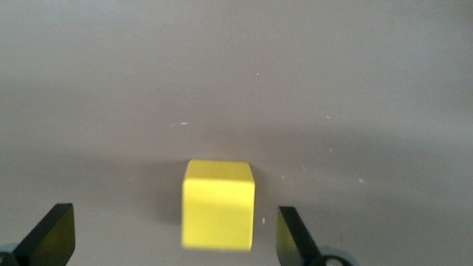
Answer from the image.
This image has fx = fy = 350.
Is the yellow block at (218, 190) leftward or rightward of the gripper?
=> Right.
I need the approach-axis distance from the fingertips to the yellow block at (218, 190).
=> ~78 mm.
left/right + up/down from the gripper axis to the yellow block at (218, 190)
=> Right: 24 mm, down: 21 mm.
